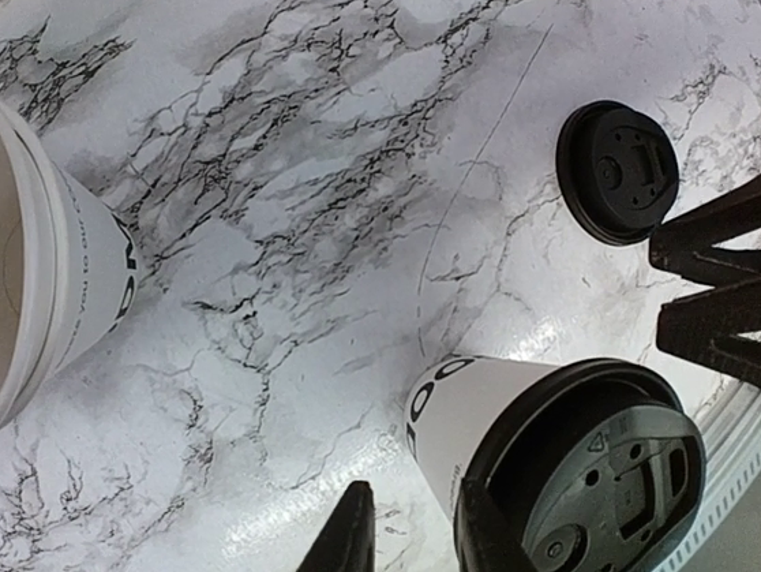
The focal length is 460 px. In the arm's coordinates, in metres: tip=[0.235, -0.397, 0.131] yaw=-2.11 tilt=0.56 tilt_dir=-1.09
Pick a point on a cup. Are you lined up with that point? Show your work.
Cup: pixel (445, 429)
Where the gripper would land: (335, 384)
Error right in the image ~ 0.028 m
Error up in the image ~ -0.003 m
Image right, in the arm's axes = (cos(yaw), sin(yaw)) = (cos(-2.11), sin(-2.11)) = (-0.513, -0.858)
Image up, in the arm's axes = (-sin(yaw), cos(yaw)) = (0.858, -0.513)
Move = error right * image right + error up * image up = 0.028 * (-0.513, -0.858) + (-0.003) * (0.858, -0.513) = (-0.017, -0.022) m
New position = tip + move = (0.235, -0.397) + (-0.017, -0.022) = (0.218, -0.419) m
Distance to move = sqrt((-0.017)**2 + (-0.022)**2) = 0.028 m
Lined up (within 0.02 m)? 0.028 >= 0.02, so no
